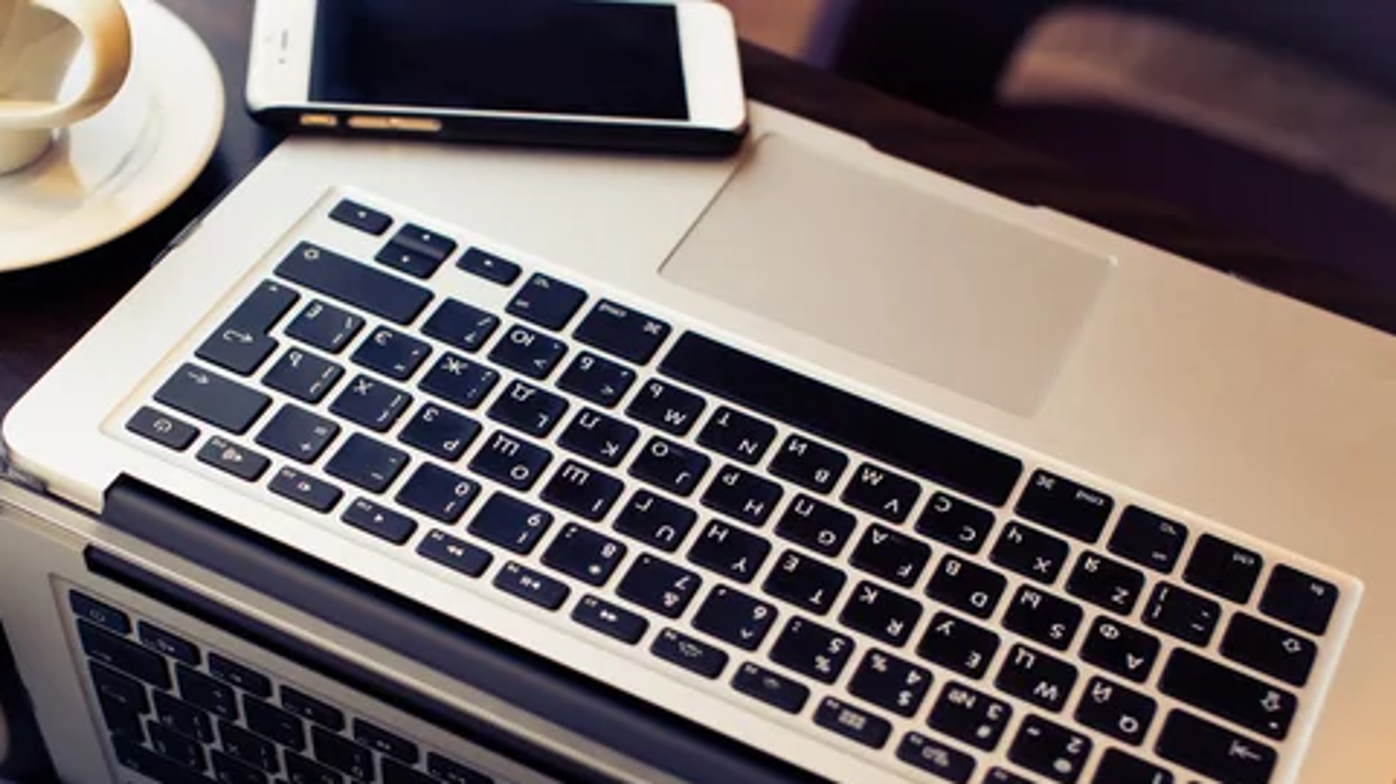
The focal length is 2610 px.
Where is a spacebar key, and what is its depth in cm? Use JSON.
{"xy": [843, 419], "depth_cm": 62.8}
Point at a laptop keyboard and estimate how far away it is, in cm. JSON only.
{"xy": [770, 541], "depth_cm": 60.2}
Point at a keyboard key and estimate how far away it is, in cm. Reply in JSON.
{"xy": [1229, 695], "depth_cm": 58.2}
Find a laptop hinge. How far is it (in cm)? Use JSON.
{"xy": [645, 747], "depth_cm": 57.5}
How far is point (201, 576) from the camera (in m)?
0.604
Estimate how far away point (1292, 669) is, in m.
0.588
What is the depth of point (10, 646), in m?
0.605
